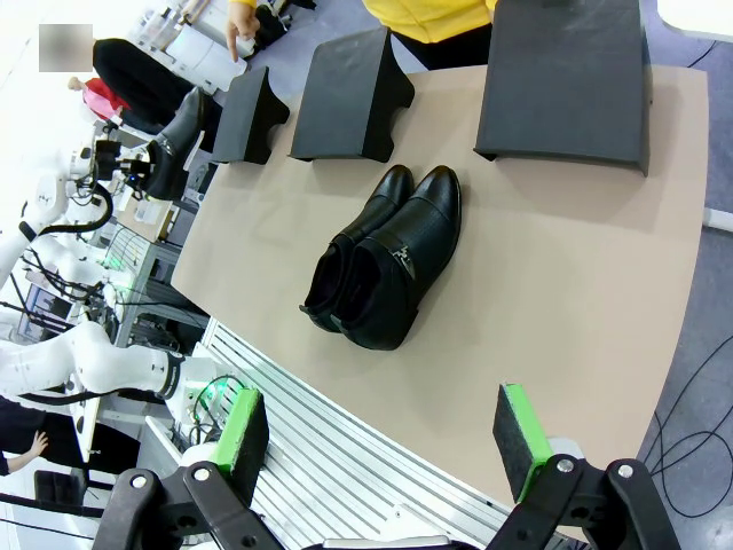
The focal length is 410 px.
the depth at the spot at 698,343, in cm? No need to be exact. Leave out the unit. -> 95
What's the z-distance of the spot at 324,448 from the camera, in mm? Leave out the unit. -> 766
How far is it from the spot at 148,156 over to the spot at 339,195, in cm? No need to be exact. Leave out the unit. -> 47
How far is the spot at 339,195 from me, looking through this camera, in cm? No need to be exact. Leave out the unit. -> 75
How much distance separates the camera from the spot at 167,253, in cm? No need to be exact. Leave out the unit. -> 195
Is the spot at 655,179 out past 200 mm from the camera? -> yes
